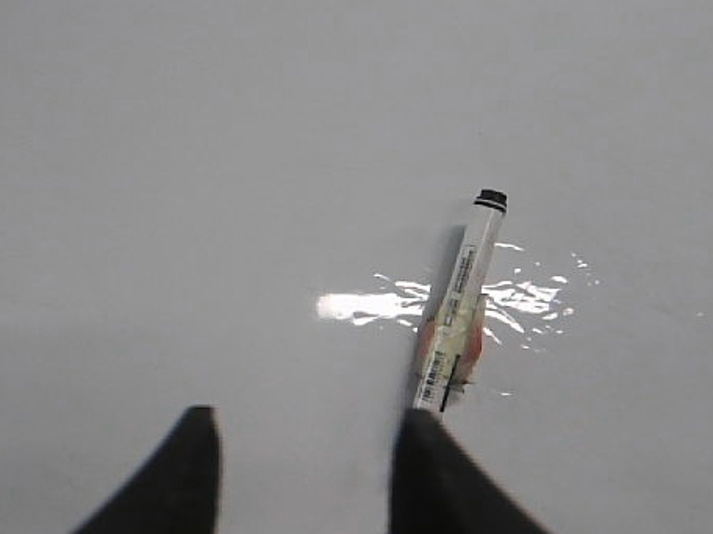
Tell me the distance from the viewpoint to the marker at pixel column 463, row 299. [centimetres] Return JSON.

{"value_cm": 36.7}

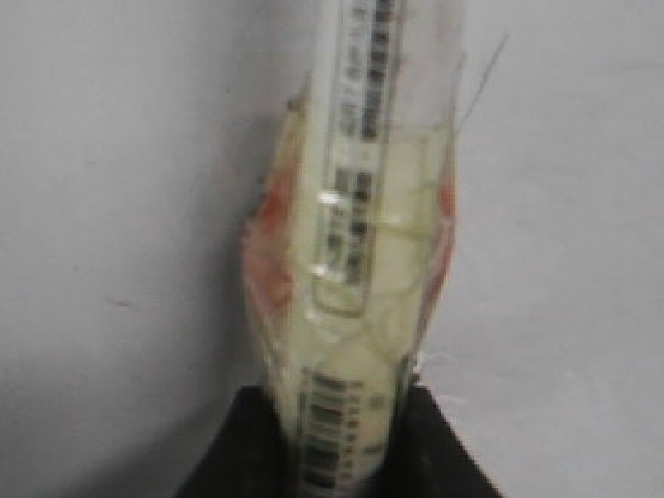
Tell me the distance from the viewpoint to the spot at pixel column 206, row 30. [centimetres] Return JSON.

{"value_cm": 10.3}

